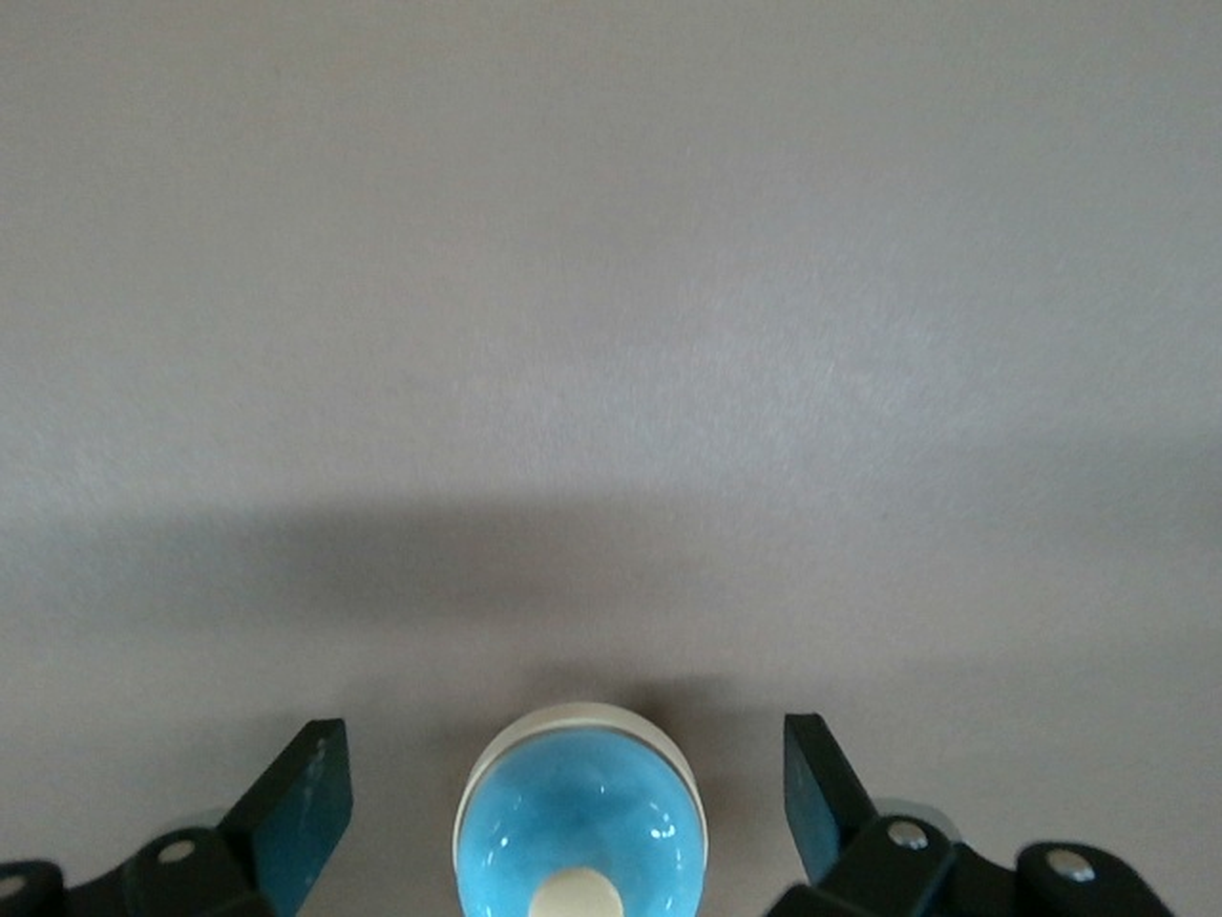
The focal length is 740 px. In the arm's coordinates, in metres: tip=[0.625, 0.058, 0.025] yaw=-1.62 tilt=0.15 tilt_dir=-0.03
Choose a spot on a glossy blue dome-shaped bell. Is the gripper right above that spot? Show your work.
Glossy blue dome-shaped bell: pixel (579, 812)
Going straight down, the gripper lands at: (572, 699)
Offset right in the image ≈ 0.003 m
Offset up in the image ≈ -0.018 m
Image right, in the arm's axes = (cos(yaw), sin(yaw)) = (cos(-1.62), sin(-1.62)) = (-0.049, -0.999)
Image up, in the arm's axes = (-sin(yaw), cos(yaw)) = (0.999, -0.049)
Move = offset right * image right + offset up * image up = 0.003 * (-0.049, -0.999) + (-0.018) * (0.999, -0.049) = (-0.018, -0.002) m
Target = tip + move = (0.625, 0.058) + (-0.018, -0.002) = (0.607, 0.056) m
Distance to move = sqrt((-0.018)^2 + (-0.002)^2) = 0.018 m
Lined up (within 0.02 m)? 0.018 < 0.02, so yes
